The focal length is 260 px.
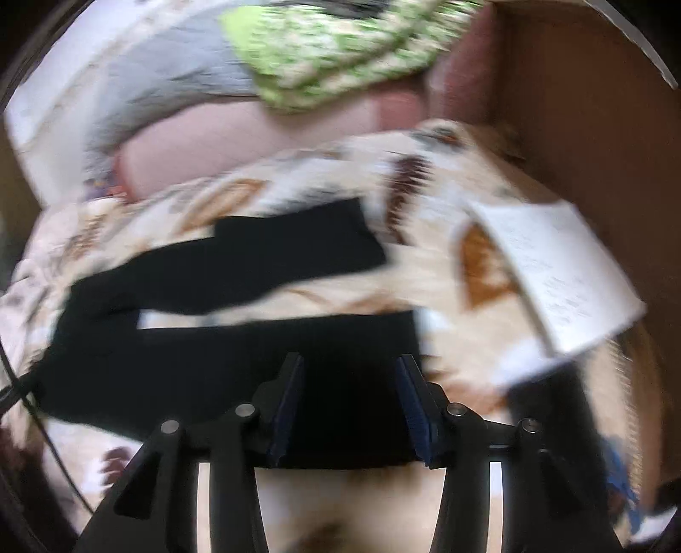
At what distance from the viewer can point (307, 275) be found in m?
0.22

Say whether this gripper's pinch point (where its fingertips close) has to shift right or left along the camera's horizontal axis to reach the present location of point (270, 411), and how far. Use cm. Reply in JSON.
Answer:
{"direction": "left", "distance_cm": 2.7}

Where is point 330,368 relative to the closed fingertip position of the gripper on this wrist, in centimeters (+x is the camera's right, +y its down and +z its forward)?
(-1.2, 1.4, 4.0)

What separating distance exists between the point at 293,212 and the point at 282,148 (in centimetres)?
27.0

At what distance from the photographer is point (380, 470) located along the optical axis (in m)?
0.14

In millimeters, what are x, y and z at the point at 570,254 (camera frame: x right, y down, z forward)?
(240, -42, 204)

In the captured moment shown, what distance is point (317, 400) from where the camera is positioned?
0.519 feet

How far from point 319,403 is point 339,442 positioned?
2.9 centimetres

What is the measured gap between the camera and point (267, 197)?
0.33m

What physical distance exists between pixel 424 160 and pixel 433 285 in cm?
23.3

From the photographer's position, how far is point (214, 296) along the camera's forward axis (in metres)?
0.22

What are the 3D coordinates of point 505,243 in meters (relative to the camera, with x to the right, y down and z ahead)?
(0.154, -0.048, 0.220)

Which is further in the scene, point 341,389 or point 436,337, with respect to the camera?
point 436,337

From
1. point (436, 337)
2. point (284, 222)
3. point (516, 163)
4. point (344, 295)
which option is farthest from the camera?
point (516, 163)

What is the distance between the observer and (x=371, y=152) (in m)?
0.37

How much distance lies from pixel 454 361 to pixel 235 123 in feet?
1.80

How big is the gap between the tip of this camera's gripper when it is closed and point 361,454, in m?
0.06

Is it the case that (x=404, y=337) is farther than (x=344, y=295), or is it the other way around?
(x=344, y=295)

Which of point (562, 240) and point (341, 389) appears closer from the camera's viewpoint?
point (341, 389)

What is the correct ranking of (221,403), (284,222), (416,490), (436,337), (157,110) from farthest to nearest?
(157,110) > (284,222) > (436,337) > (221,403) > (416,490)

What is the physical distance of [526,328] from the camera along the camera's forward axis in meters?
0.18

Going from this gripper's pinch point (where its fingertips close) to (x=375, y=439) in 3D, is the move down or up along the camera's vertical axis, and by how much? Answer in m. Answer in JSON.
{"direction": "down", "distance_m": 0.053}

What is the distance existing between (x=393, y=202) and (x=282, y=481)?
0.929 feet

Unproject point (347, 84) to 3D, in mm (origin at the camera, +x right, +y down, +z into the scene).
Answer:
(0, -364, 350)

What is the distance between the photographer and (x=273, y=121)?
417 millimetres

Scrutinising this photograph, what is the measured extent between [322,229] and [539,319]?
0.713 ft

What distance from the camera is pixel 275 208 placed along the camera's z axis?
30.7 cm
